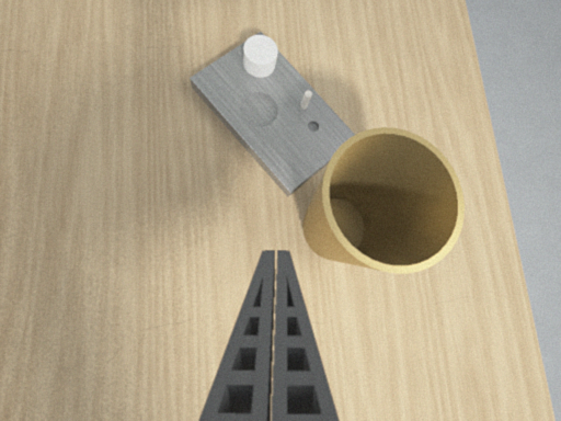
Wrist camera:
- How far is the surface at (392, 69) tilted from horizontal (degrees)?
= 0
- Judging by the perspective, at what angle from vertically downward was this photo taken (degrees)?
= 14
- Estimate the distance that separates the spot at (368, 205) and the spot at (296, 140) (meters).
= 0.065
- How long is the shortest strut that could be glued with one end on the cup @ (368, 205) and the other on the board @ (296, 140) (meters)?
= 0.013
